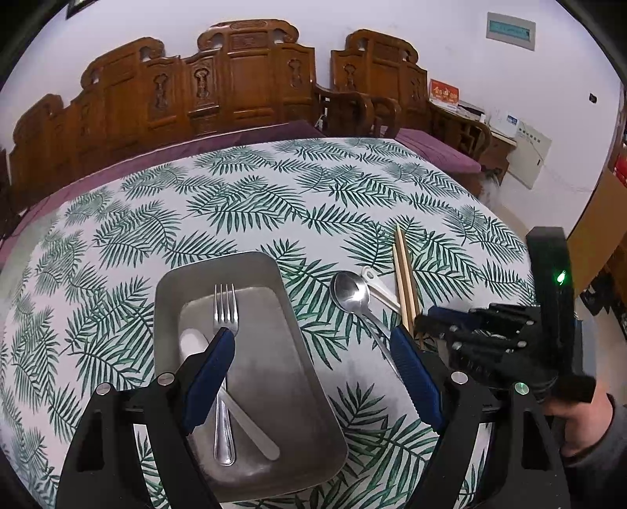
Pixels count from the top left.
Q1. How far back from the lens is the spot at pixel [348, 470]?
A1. Close to 15 centimeters.

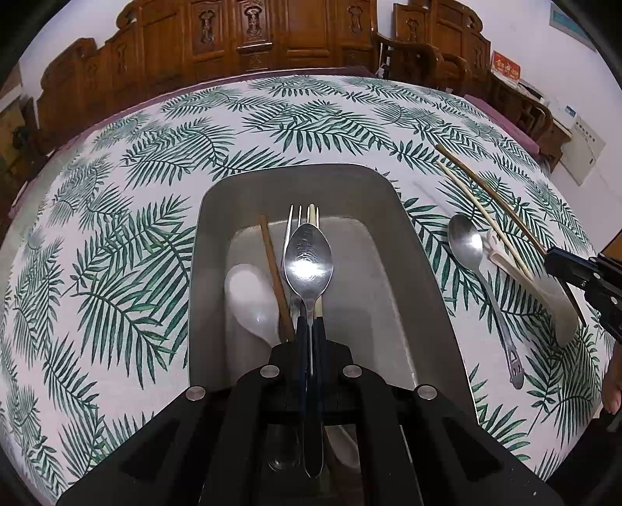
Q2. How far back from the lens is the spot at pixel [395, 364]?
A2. Close to 14 centimeters.

